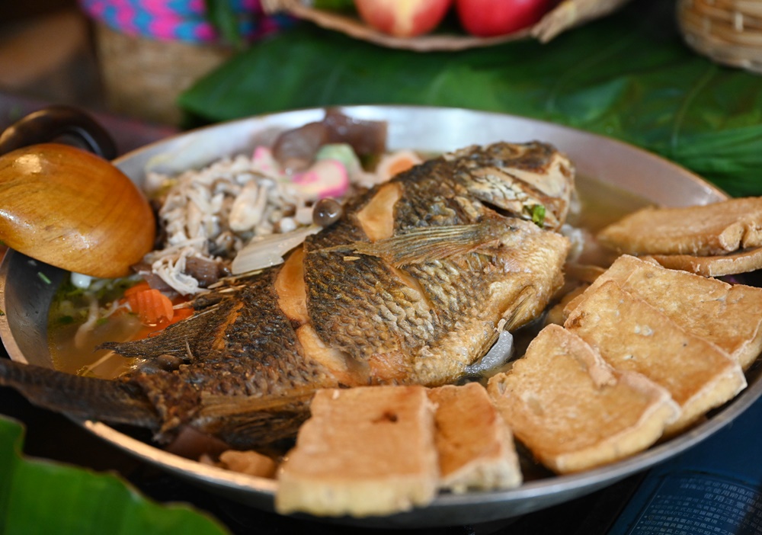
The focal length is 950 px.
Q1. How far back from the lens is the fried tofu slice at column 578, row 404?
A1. 36.5 cm

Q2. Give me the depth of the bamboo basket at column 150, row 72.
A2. 79.2 cm

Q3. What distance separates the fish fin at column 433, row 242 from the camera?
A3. 43.0 cm

